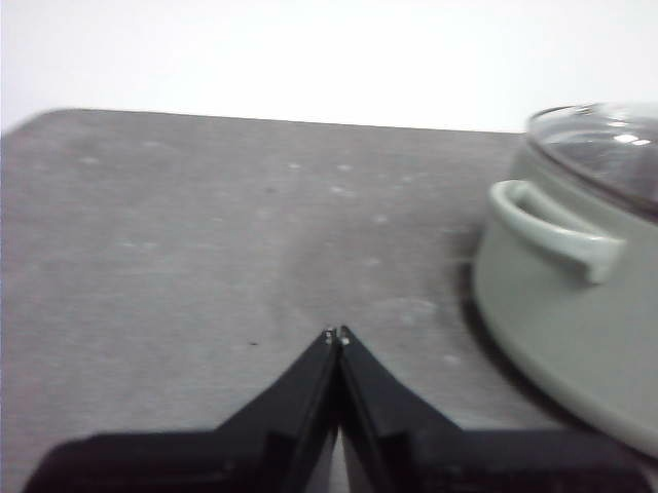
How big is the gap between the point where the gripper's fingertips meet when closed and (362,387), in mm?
39

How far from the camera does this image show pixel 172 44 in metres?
0.67

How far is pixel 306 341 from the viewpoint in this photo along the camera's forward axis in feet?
1.03

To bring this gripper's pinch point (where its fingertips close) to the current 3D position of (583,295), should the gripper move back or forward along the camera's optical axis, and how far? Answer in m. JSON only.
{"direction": "forward", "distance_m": 0.099}

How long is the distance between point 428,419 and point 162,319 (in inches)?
10.72

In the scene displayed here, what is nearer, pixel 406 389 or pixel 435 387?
pixel 406 389

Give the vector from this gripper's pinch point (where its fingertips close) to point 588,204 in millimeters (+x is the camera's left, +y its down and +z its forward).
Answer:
(-122, -47, 95)

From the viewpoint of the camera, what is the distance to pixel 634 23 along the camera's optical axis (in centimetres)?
74.0

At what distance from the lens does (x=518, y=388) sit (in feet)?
0.97

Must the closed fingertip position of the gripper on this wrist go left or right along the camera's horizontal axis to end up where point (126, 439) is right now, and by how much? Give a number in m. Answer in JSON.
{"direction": "left", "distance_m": 0.025}

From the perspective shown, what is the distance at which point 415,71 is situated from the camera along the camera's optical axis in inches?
29.29

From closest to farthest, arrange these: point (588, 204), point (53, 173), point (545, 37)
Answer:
point (588, 204)
point (53, 173)
point (545, 37)

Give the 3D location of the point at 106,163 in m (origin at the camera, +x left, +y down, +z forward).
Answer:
(0.261, -0.095, 0.531)

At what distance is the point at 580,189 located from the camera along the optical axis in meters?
0.23

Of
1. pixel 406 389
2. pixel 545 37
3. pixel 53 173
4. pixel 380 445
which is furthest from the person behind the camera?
pixel 545 37

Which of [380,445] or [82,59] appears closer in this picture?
[380,445]

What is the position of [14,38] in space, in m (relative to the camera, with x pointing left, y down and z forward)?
(0.435, -0.283, 0.629)

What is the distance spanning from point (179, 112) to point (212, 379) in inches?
21.44

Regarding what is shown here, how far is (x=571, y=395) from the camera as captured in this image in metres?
0.25

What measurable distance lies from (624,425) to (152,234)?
36.7cm

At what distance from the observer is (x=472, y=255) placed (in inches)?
17.08

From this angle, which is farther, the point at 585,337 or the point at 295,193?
the point at 295,193

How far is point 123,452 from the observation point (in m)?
0.06

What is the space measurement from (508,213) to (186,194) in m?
0.35

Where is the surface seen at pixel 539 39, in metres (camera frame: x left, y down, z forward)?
(-0.319, -0.328, 0.740)

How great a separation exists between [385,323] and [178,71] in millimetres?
536

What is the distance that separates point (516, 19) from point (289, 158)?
0.43m
